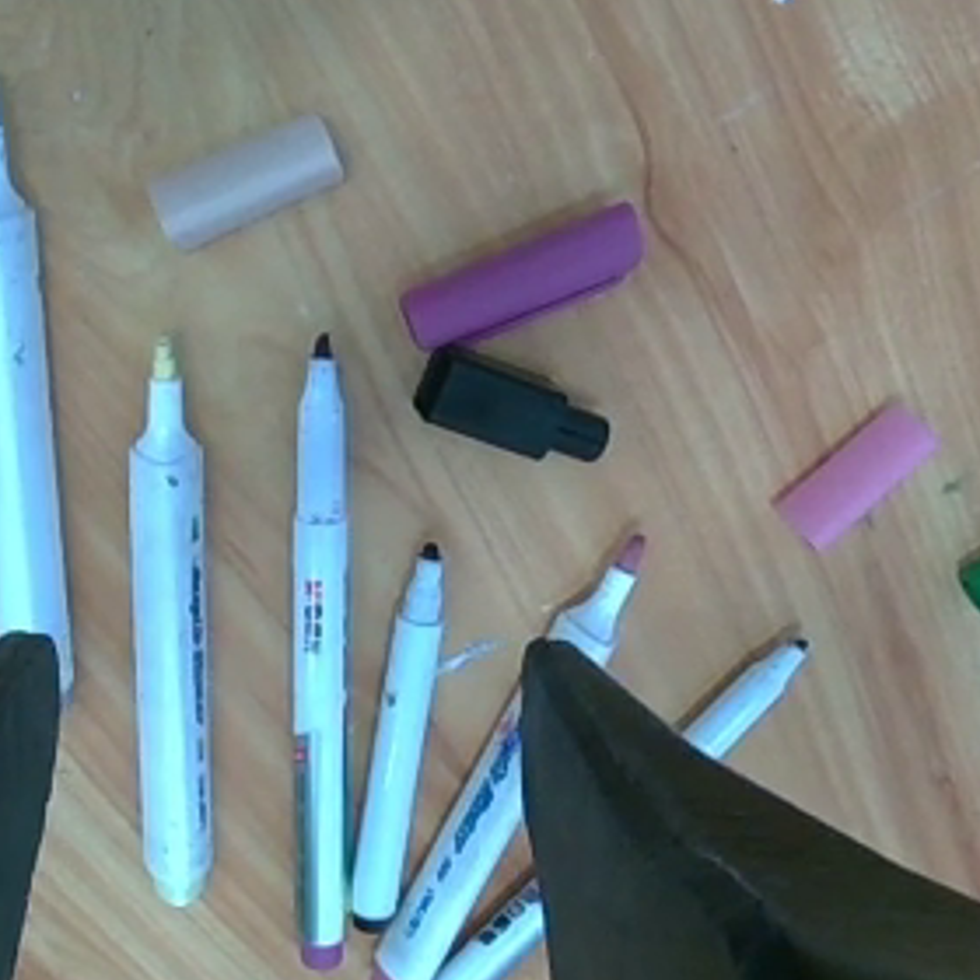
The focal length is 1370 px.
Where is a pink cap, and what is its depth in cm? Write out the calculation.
Location: (880, 456)
Edges: (795, 530), (923, 421)
Size in pixels = √((923 - 795)² + (530 - 421)²) = 168 px
True size ≈ 3.1 cm
Depth = focal length · true size / size in pixels = 1370 · 3.1 / 168 = 25.3 cm
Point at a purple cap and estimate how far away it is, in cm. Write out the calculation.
Location: (589, 253)
Edges: (409, 330), (642, 233)
Size in pixels = √((642 - 409)² + (330 - 233)²) = 252 px
True size ≈ 4.2 cm
Depth = focal length · true size / size in pixels = 1370 · 4.2 / 252 = 22.8 cm
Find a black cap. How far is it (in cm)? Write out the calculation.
Location: (481, 400)
Edges: (425, 378), (602, 444)
Size in pixels = √((602 - 425)² + (444 - 378)²) = 189 px
True size ≈ 3.5 cm
Depth = focal length · true size / size in pixels = 1370 · 3.5 / 189 = 25.4 cm
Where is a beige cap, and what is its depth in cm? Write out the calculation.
Location: (288, 166)
Edges: (162, 220), (335, 143)
Size in pixels = √((335 - 162)² + (220 - 143)²) = 189 px
True size ≈ 3.0 cm
Depth = focal length · true size / size in pixels = 1370 · 3.0 / 189 = 21.7 cm
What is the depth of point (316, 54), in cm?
21.9
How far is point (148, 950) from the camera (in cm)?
28.1
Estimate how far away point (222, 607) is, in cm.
25.4
